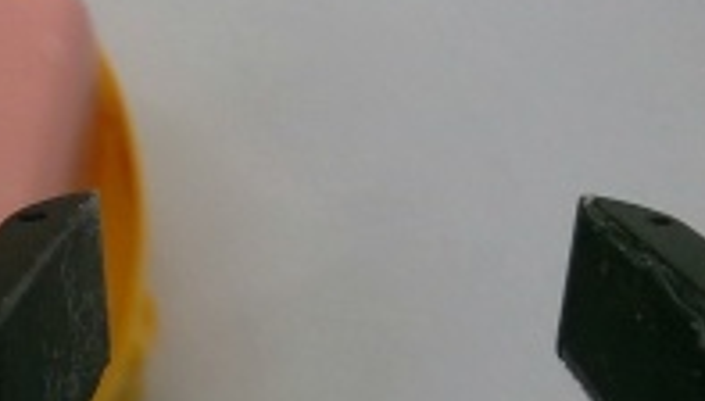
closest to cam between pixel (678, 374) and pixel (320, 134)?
pixel (678, 374)
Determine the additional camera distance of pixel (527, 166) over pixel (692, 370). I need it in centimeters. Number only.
14.9
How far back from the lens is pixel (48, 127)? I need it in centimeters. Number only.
15.1
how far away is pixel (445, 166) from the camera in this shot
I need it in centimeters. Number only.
22.7
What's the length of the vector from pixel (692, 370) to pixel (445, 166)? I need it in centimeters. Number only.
14.7
